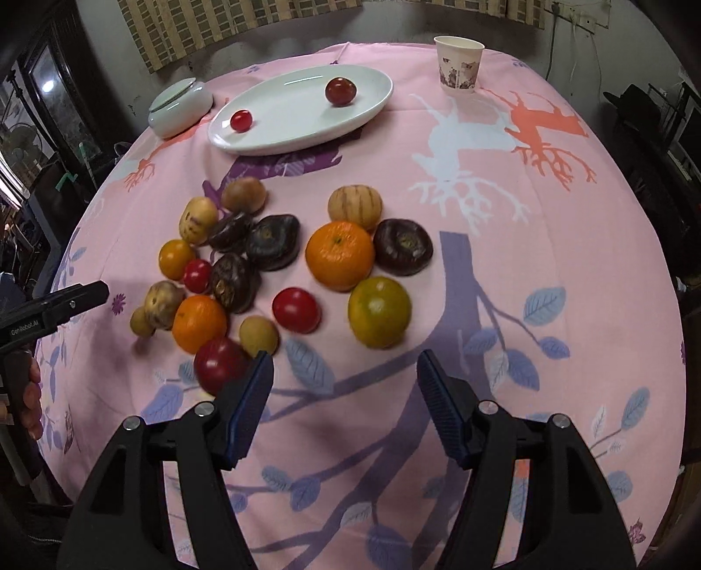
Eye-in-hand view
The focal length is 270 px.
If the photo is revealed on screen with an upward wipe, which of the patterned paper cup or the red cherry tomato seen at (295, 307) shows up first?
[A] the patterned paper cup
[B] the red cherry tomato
B
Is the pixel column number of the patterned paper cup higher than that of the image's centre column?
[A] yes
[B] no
A
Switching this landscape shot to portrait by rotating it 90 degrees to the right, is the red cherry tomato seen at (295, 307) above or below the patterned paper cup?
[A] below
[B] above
B
